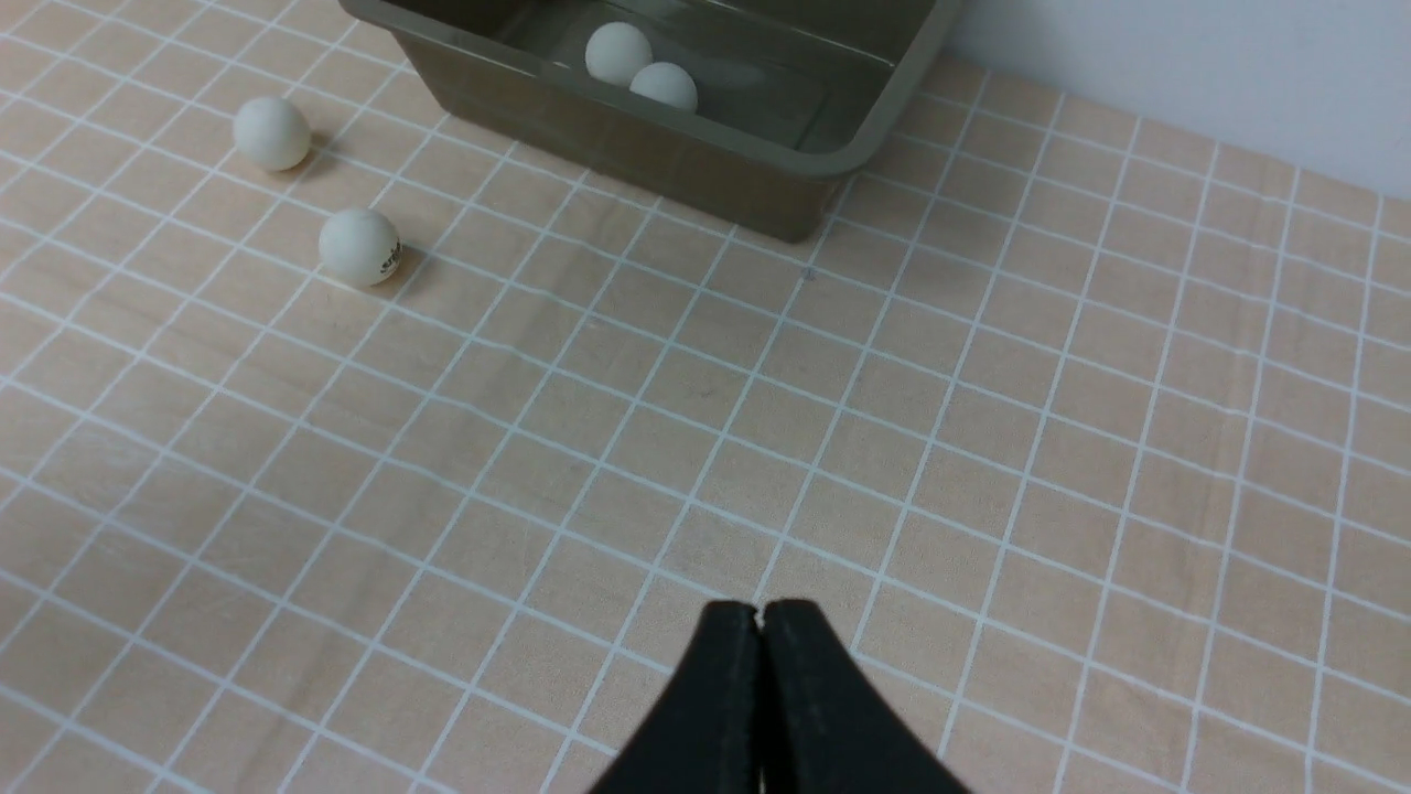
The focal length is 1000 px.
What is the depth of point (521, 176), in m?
0.581
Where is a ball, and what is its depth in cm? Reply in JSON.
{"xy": [271, 125], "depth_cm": 54.9}
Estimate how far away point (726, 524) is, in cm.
47.1
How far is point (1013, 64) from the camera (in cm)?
63.7
